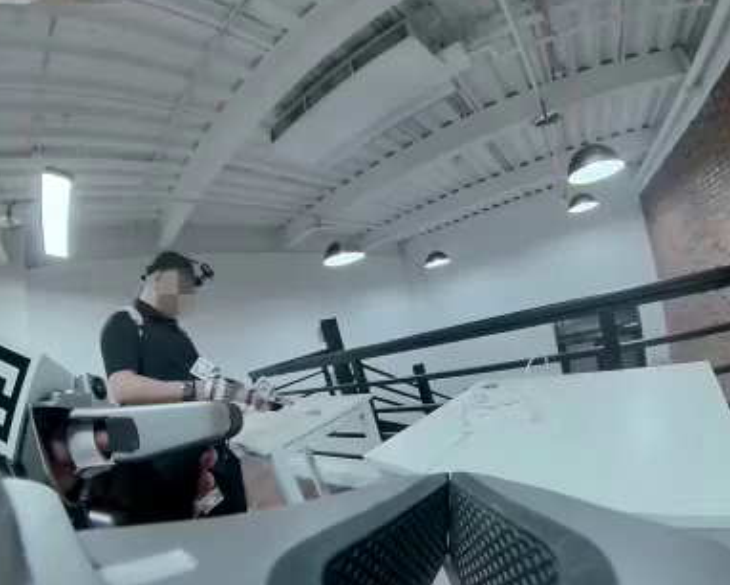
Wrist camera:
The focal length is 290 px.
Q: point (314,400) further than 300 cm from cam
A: nope
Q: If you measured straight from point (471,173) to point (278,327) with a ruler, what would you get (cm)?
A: 377.0 cm
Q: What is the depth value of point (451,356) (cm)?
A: 594.6 cm
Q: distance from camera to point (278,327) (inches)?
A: 182.9 in
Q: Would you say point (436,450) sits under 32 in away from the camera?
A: yep
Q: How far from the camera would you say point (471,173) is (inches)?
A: 160.3 in
